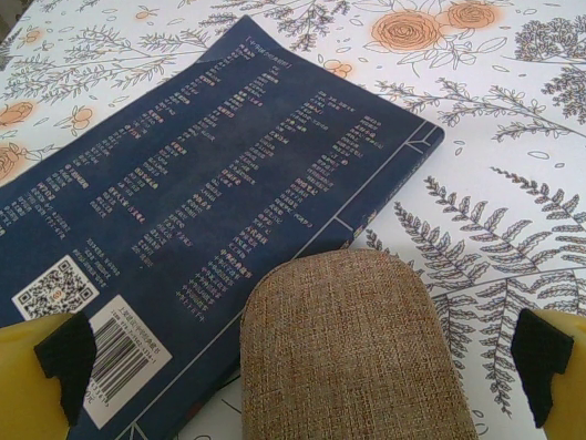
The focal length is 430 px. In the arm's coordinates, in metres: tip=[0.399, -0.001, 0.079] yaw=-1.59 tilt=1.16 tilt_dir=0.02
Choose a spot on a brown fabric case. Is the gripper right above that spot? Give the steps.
Brown fabric case: at (346, 352)
Spot straight below the gripper: (312, 370)
Error right in the image: about 0.009 m
Error up in the image: about 0.004 m
Image right, in the arm's axes = (cos(yaw), sin(yaw)) = (cos(-1.59), sin(-1.59)) = (-0.019, -1.000)
Image up, in the arm's axes = (-sin(yaw), cos(yaw)) = (1.000, -0.019)
Move = error right * image right + error up * image up = 0.009 * (-0.019, -1.000) + 0.004 * (1.000, -0.019) = (0.004, -0.009) m
Goal = tip + move = (0.399, -0.001) + (0.004, -0.009) = (0.403, -0.010) m
Distance to move = sqrt(0.004^2 + (-0.009)^2) = 0.010 m
Lined up (within 0.02 m)? 0.010 < 0.02, so yes
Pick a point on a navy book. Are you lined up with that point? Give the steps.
Navy book: at (203, 186)
Spot straight below the gripper: (312, 370)
Error right in the image: about -0.047 m
Error up in the image: about 0.082 m
Image right, in the arm's axes = (cos(yaw), sin(yaw)) = (cos(-1.59), sin(-1.59)) = (-0.019, -1.000)
Image up, in the arm's axes = (-sin(yaw), cos(yaw)) = (1.000, -0.019)
Move = error right * image right + error up * image up = -0.047 * (-0.019, -1.000) + 0.082 * (1.000, -0.019) = (0.083, 0.045) m
Goal = tip + move = (0.399, -0.001) + (0.083, 0.045) = (0.482, 0.044) m
Distance to move = sqrt(0.083^2 + 0.045^2) = 0.094 m
Lined up (within 0.02 m)? 0.094 >= 0.02, so no
